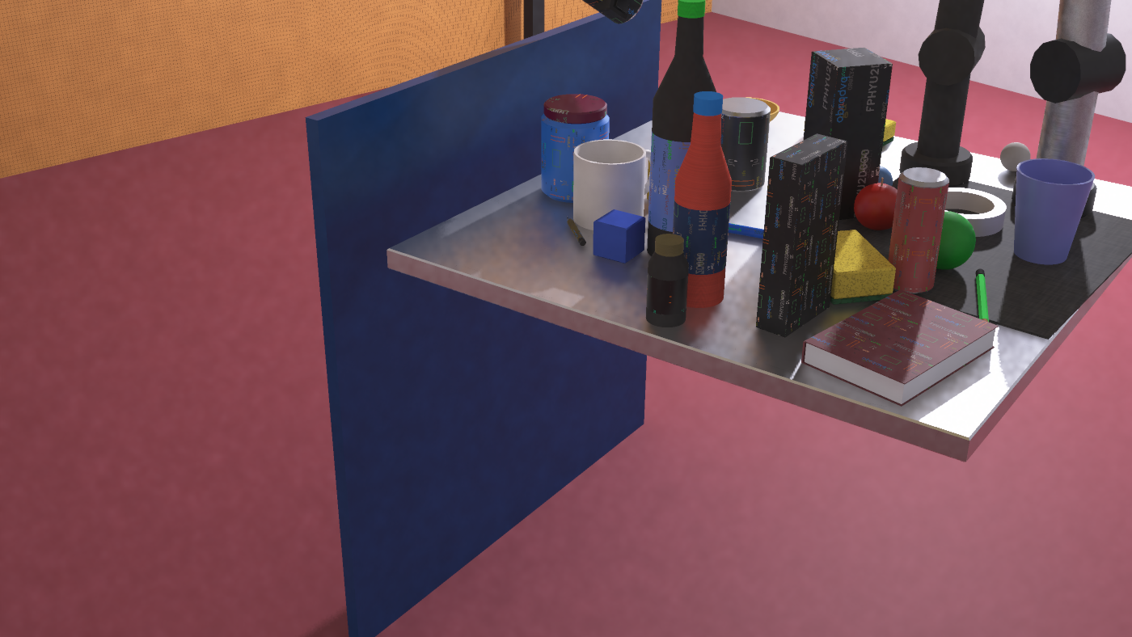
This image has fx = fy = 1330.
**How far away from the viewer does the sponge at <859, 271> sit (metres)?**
I'd say 1.45 metres.

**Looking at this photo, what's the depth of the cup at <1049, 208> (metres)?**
Its depth is about 1.52 metres.

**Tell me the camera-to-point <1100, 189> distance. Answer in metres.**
Looks like 1.78 metres.

